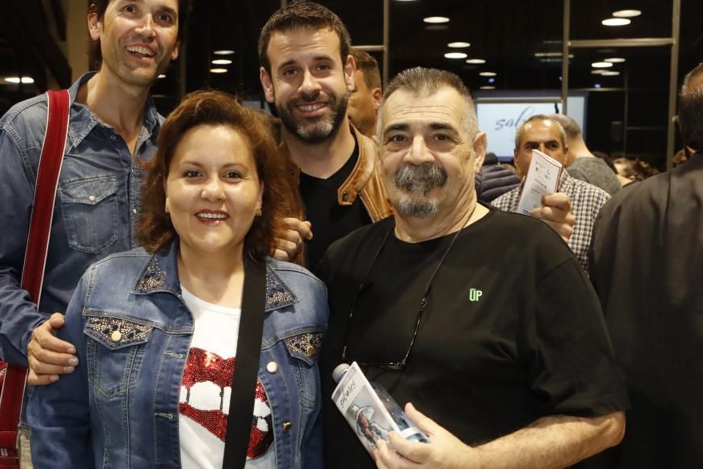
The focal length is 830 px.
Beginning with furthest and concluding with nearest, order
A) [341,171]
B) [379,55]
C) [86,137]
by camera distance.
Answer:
[379,55] > [341,171] > [86,137]

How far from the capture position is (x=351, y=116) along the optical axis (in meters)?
3.35

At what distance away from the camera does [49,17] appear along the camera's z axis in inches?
356

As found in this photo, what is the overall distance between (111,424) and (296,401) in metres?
0.35

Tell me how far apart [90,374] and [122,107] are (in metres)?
0.79

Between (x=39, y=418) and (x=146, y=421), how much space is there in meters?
0.25

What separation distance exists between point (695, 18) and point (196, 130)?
28.2 feet

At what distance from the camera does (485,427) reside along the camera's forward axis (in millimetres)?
1537

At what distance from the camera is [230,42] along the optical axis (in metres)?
9.64

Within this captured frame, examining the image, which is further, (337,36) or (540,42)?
(540,42)

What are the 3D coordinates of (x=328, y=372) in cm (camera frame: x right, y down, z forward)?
(-5, 28, 168)

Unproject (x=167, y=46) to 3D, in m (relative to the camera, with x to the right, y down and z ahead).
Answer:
(-0.47, -0.48, 2.11)

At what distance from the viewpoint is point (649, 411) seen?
208 centimetres

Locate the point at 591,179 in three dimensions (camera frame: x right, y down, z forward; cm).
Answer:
(132, -30, 466)

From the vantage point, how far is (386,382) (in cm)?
159

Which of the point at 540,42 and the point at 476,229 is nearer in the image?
the point at 476,229

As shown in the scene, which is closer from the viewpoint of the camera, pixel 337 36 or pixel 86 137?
pixel 86 137

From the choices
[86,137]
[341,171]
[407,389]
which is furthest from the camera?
[341,171]

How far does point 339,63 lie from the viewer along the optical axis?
7.72 feet

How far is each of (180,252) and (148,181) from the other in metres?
0.18

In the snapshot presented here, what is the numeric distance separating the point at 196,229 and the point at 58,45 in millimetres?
7983

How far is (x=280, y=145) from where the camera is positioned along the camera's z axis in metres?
2.40

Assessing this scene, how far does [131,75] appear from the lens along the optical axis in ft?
6.64
